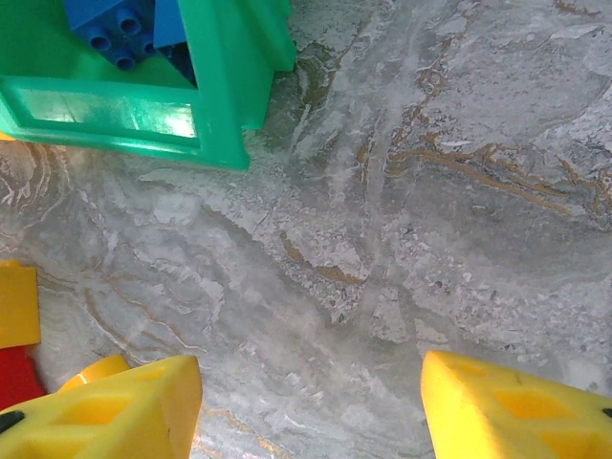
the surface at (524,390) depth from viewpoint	0.070 m.
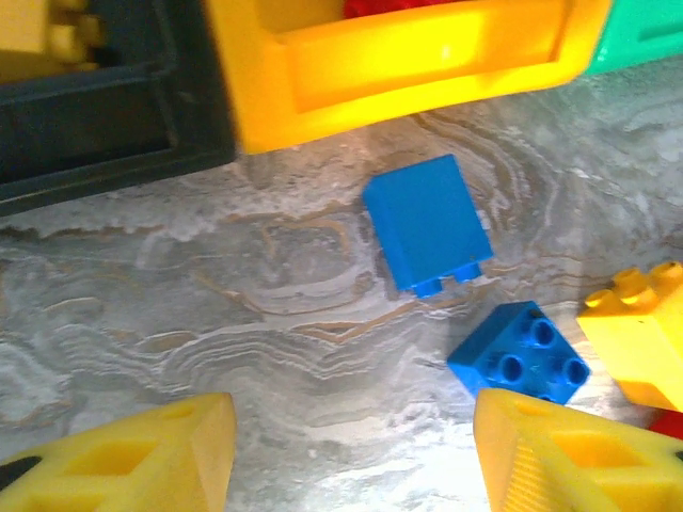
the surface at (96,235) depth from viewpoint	0.129 m.
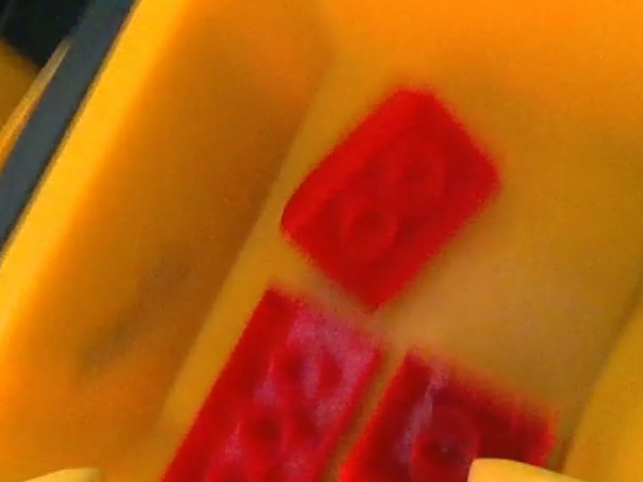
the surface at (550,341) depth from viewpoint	0.172 m.
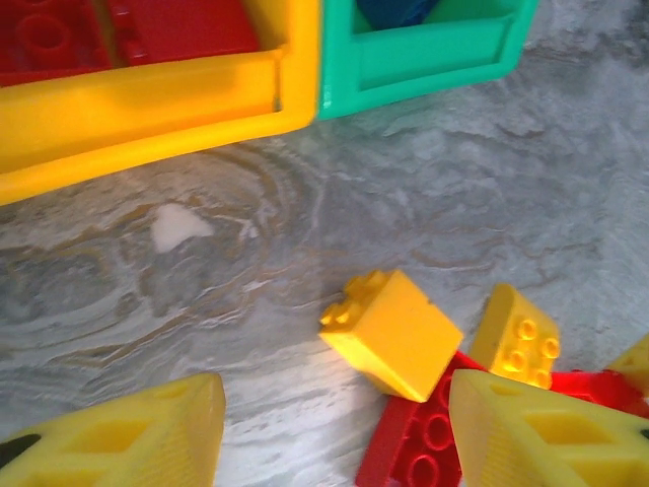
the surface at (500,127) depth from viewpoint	0.235 m.
